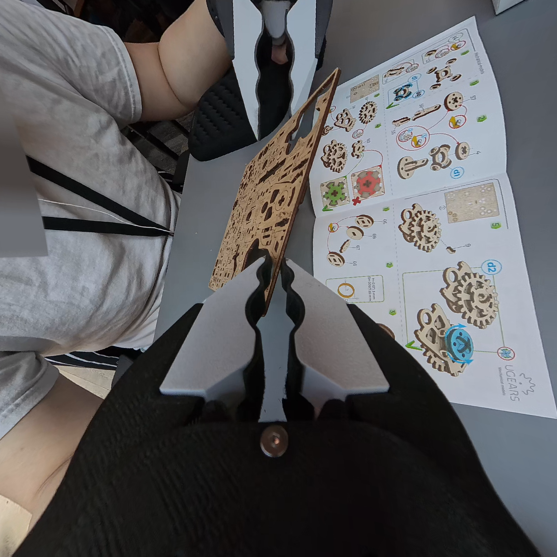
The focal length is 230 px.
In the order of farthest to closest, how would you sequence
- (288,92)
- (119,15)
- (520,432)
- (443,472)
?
(119,15) > (288,92) > (520,432) > (443,472)

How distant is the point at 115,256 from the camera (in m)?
0.33

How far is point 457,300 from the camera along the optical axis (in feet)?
0.53

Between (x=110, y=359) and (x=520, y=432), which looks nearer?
(x=520, y=432)

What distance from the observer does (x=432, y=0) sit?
0.22m

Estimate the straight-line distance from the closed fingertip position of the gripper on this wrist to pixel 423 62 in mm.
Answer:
225

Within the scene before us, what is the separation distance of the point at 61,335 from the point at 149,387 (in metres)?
0.32

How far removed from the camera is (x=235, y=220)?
0.25 m

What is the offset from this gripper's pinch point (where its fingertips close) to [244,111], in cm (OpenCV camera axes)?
(-4.4, -20.7, 15.4)

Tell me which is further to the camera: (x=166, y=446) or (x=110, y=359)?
(x=110, y=359)

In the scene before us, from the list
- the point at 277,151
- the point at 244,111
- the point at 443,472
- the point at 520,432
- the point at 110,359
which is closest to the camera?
the point at 443,472

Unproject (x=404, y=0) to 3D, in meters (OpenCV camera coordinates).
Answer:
(0.127, -0.279, 0.235)

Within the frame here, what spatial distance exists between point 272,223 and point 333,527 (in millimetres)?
145

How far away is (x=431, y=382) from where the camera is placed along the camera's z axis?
66 millimetres

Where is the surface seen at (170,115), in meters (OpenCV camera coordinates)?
(-0.189, -0.284, 0.409)

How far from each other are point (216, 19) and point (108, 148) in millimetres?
220

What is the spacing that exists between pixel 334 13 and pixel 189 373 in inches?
16.59

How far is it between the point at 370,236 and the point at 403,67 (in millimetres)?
165

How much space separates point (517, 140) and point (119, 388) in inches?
10.37

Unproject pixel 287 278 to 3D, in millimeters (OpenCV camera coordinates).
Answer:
(5, 0, 120)

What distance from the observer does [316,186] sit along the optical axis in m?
0.23

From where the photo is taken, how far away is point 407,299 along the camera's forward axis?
0.18 meters

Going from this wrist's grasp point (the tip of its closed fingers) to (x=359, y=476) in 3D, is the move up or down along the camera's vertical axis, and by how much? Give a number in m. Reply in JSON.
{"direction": "down", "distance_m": 0.051}

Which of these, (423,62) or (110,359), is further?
(110,359)

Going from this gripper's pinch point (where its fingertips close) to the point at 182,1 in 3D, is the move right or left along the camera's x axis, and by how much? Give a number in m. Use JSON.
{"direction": "left", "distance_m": 0.360}

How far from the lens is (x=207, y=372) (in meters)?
0.07

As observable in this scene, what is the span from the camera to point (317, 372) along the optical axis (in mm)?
68
